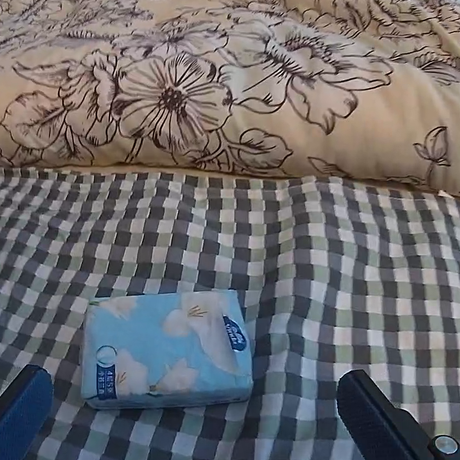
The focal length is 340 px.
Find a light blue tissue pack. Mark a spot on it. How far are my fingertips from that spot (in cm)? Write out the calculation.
Where the fingertips would meet: at (199, 365), depth ≈ 12.9 cm
Light blue tissue pack: at (164, 349), depth ≈ 14.4 cm
Ahead = object depth - fingertip depth = 14.4 - 12.9 = 1.5 cm
Right of the fingertips ≈ -1.5 cm
Down from the fingertips ≈ -0.3 cm
Total distance = sqrt(ahead^2 + right^2 + down^2) = sqrt(1.5^2 + (-1.5)^2 + (-0.3)^2) = 2.1 cm
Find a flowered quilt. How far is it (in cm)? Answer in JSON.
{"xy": [213, 44], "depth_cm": 23.1}
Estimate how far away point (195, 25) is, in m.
0.26
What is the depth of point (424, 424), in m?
0.12
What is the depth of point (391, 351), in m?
0.15
